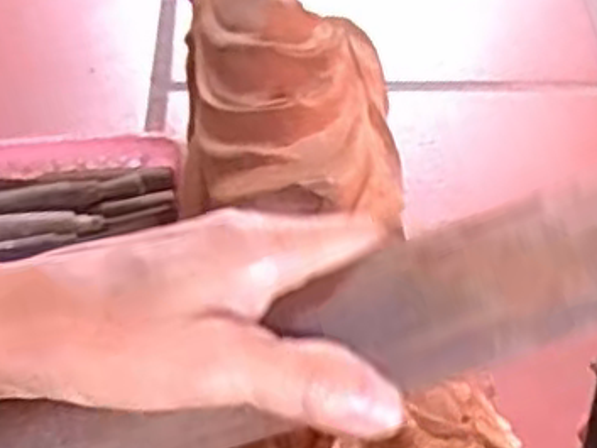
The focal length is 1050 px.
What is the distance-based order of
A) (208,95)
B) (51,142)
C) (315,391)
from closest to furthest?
(315,391), (208,95), (51,142)

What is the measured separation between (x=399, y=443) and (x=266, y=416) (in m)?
0.245

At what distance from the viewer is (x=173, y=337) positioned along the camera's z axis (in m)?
0.307

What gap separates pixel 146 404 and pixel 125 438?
0.023 m

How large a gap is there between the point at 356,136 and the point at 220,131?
9.2cm

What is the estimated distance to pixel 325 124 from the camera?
2.377ft

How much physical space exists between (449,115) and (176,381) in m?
0.907

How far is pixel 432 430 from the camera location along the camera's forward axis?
0.569 metres

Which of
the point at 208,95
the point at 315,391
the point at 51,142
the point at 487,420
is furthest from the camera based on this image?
the point at 51,142

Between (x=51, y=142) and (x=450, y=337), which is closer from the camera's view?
(x=450, y=337)

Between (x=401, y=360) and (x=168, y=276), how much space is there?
0.077 m

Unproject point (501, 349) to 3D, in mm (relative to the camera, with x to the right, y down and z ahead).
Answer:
(64, 40, 329)

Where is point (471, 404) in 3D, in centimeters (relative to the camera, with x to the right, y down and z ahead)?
(10.0, 10.5, 60.9)

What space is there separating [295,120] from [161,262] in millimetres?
413

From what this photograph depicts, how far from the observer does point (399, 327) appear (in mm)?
326

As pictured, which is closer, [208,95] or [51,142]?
[208,95]

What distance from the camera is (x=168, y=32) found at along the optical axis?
48.58 inches

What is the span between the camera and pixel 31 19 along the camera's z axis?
1193 mm

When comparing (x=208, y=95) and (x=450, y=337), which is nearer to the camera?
(x=450, y=337)

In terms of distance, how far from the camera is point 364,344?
32.6 cm

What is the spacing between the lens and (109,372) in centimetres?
30.9

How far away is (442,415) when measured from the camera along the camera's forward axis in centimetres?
57.6

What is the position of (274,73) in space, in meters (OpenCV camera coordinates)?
(-0.016, -0.106, 0.746)
